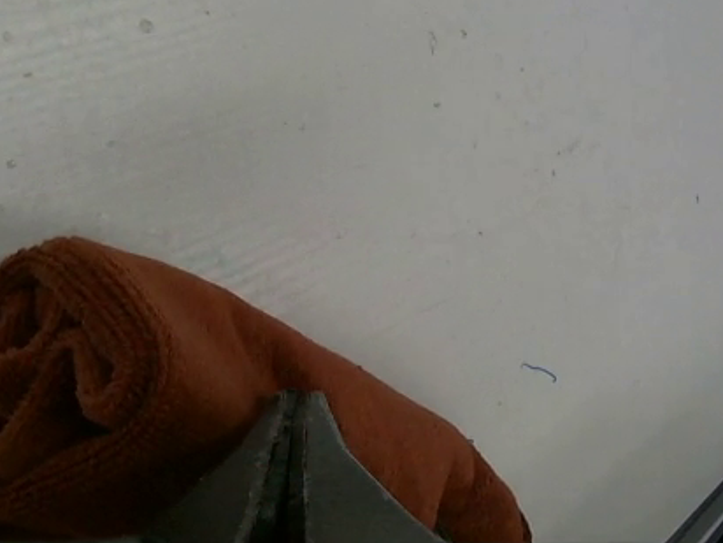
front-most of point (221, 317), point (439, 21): Point (221, 317)
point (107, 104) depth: 16.4 centimetres
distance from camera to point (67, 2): 15.7 centimetres
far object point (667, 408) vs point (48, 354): Point (667, 408)
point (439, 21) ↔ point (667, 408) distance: 22.6 centimetres
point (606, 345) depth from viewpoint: 30.2 centimetres
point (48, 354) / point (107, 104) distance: 6.6 centimetres
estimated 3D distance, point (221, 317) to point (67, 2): 8.3 centimetres
